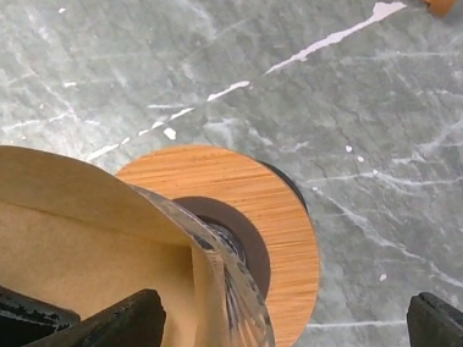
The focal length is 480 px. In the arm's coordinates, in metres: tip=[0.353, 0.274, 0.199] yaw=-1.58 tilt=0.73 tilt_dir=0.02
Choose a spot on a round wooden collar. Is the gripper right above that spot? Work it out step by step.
Round wooden collar: pixel (185, 171)
Going straight down, the gripper lands at: (298, 265)
Gap right in the image: about -0.044 m
Gap up in the image: about 0.038 m
Image right, in the arm's axes = (cos(yaw), sin(yaw)) = (cos(-1.58), sin(-1.58)) = (-0.009, -1.000)
Image up, in the arm's axes = (-sin(yaw), cos(yaw)) = (1.000, -0.009)
Move = gap right * image right + gap up * image up = -0.044 * (-0.009, -1.000) + 0.038 * (1.000, -0.009) = (0.038, 0.044) m
Goal = tip + move = (0.353, 0.274) + (0.038, 0.044) = (0.391, 0.318) m
Distance to move = sqrt(0.038^2 + 0.044^2) = 0.058 m
Lined up (within 0.02 m)? 0.058 >= 0.02, so no
